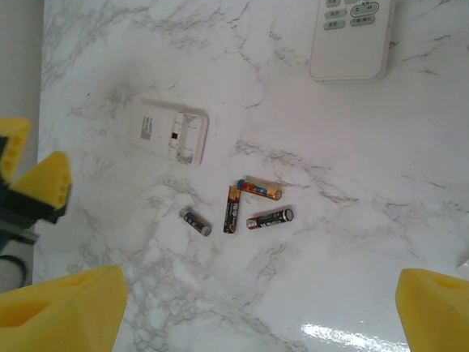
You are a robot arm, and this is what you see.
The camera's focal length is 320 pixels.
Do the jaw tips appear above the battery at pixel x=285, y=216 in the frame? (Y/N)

N.

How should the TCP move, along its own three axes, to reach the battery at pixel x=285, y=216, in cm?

Right 1.8cm / down 7.1cm / forward 13.8cm.

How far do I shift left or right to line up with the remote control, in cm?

Right 6.1cm.

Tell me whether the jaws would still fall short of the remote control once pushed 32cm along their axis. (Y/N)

N.

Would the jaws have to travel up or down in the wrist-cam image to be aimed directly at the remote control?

Up.

